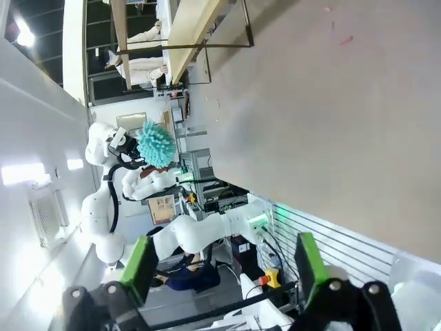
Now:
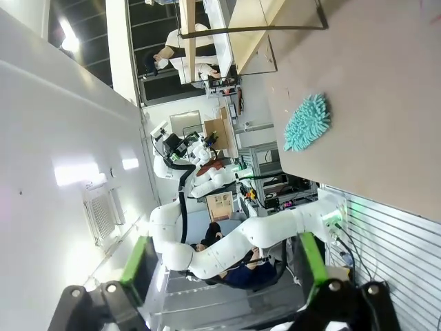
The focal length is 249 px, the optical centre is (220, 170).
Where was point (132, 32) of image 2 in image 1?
[87, 30]
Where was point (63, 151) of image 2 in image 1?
[11, 150]
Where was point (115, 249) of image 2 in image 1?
[60, 250]
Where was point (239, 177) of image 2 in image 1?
[179, 181]
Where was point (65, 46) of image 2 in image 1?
[20, 41]
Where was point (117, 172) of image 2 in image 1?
[62, 173]
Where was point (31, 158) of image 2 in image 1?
out of view
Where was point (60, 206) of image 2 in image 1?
[7, 206]
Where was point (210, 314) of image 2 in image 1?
[156, 316]
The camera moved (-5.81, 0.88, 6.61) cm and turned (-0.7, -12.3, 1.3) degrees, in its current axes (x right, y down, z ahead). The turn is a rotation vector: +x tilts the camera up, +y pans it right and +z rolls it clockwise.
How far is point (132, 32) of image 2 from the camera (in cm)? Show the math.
Match in image 1: (87, 30)
Lens distortion: too large to triangulate
Depth by eye: about 500.9 cm
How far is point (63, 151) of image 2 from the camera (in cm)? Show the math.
Match in image 1: (11, 150)
Lens distortion: too large to triangulate
Depth by eye: about 222.6 cm
